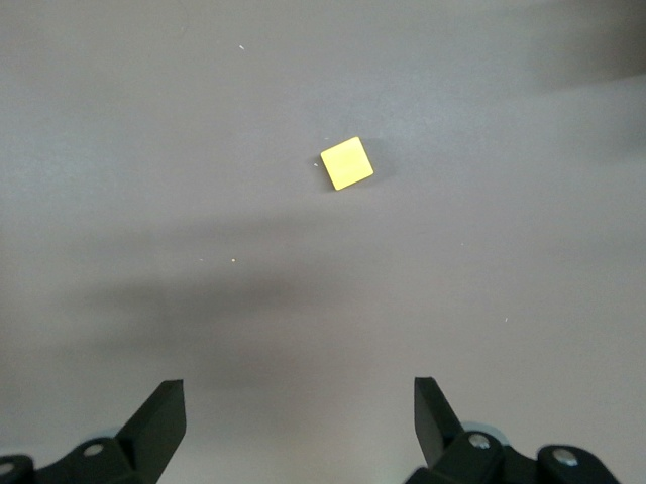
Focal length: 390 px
[request] What width must the gripper clear to close on the block seen at (x=346, y=162)?
Options: 3.1 centimeters | 5.4 centimeters
[reply] 5.4 centimeters
